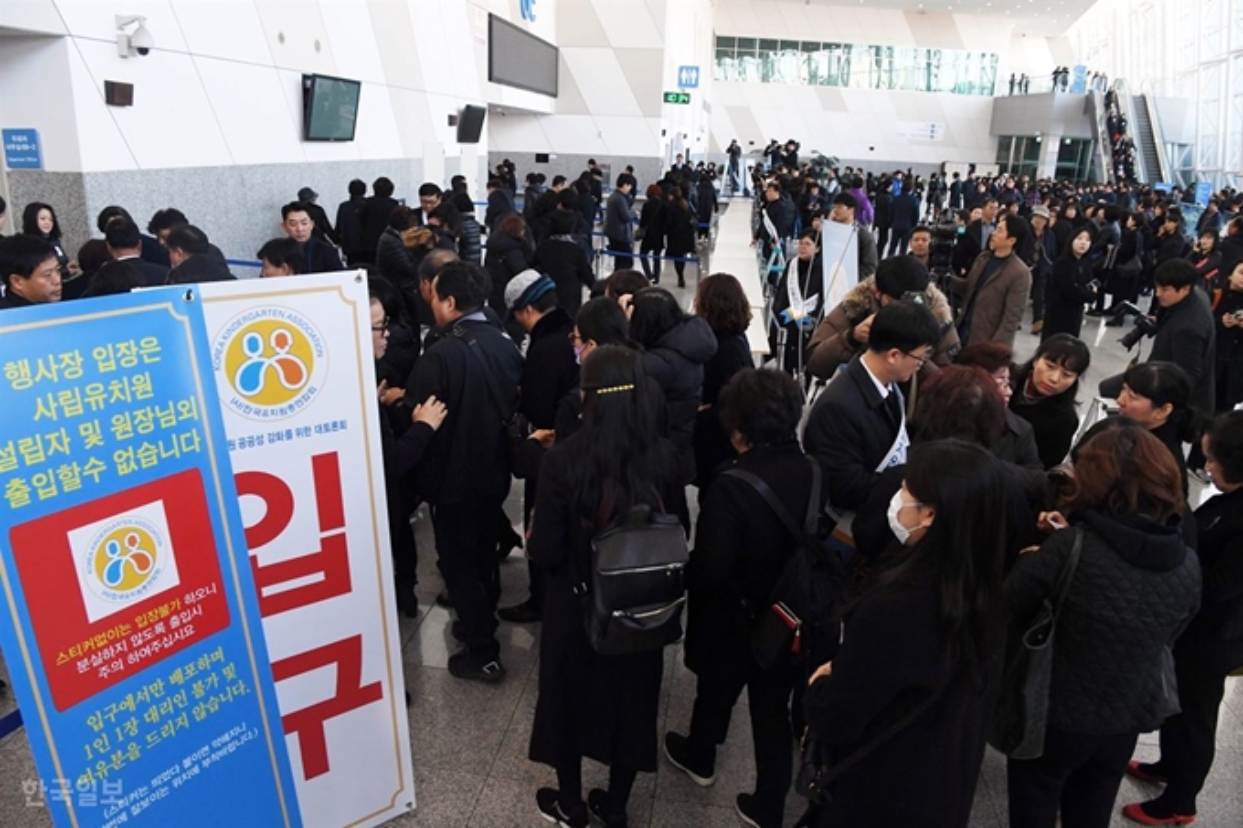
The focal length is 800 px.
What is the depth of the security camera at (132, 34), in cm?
560.9
